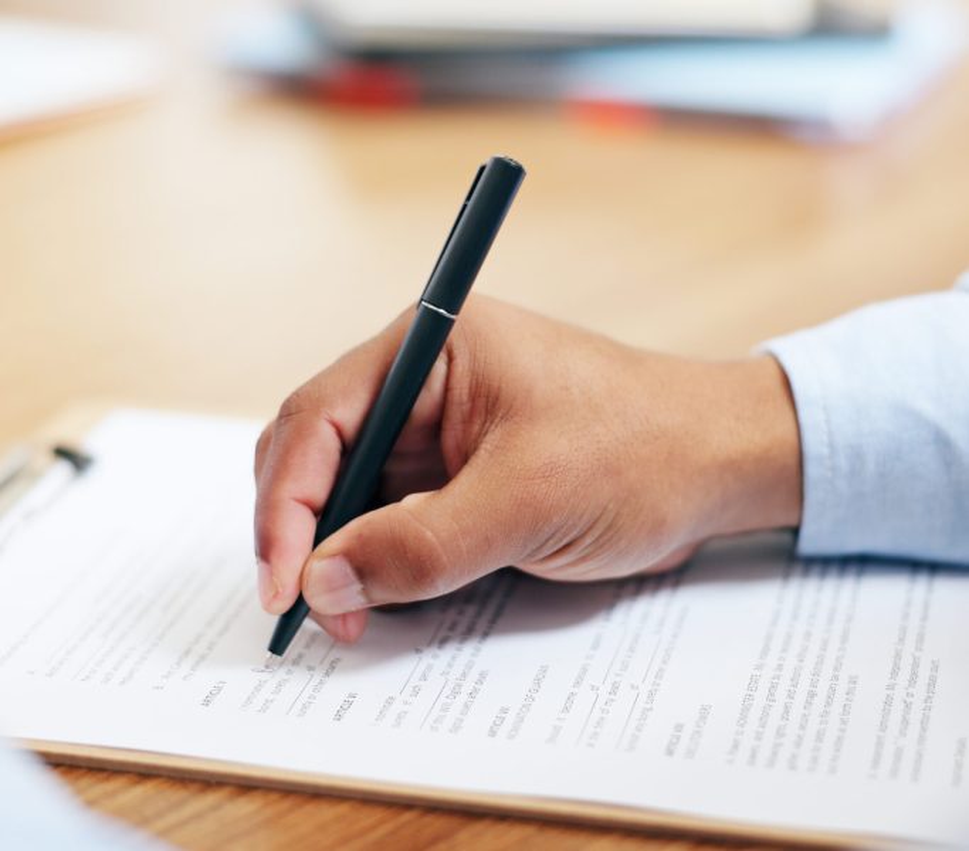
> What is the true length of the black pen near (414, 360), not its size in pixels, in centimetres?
13.2 centimetres.
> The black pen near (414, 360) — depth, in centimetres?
51.9 centimetres.
